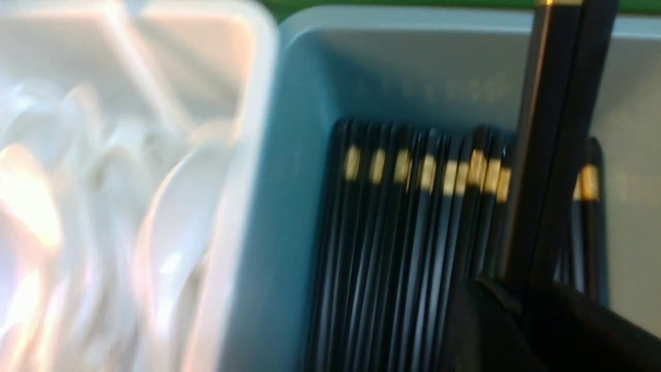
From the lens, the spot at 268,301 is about 0.235 meters away.
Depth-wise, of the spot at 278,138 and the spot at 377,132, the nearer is the spot at 278,138.
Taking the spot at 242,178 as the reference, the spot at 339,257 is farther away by 0.063 meters.
